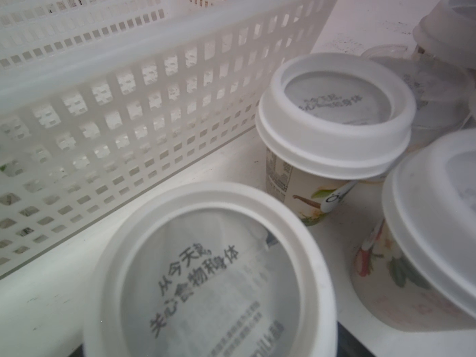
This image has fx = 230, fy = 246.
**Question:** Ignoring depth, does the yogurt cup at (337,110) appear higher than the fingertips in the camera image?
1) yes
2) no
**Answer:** 1

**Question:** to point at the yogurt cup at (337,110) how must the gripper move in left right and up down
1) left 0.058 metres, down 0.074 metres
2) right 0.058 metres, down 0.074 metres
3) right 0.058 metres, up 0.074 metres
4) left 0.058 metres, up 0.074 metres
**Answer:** 3

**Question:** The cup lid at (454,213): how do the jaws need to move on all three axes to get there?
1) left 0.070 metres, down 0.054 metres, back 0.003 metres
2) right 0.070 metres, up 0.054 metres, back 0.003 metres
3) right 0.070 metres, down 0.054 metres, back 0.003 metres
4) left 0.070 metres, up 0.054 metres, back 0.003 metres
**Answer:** 2

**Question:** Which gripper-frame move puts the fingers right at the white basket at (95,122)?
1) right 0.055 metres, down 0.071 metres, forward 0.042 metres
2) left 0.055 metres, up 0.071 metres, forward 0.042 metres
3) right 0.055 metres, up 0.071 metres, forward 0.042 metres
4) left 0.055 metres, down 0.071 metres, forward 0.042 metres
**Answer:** 2

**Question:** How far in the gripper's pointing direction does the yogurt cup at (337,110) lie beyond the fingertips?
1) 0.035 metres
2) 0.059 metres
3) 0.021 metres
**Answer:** 2

